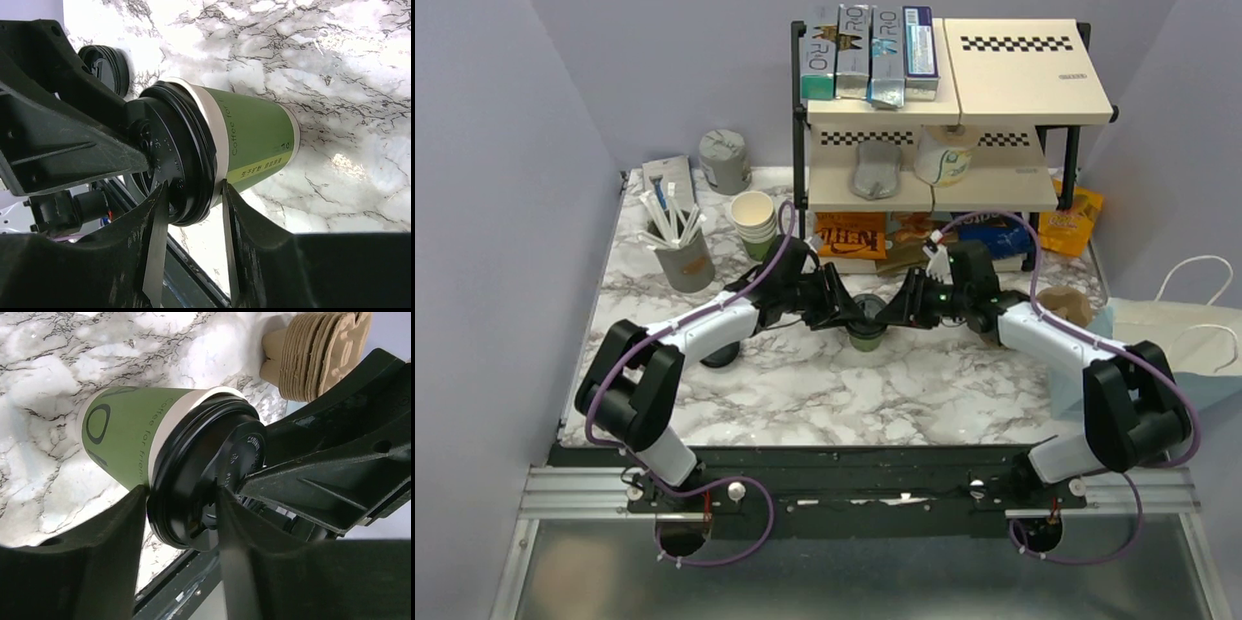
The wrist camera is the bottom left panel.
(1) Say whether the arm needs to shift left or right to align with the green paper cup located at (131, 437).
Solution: Left
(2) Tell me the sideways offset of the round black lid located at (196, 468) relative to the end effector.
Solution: Right by 9 millimetres
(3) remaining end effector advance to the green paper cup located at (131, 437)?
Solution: 21 millimetres
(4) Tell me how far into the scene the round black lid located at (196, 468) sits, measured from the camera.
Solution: 124 millimetres
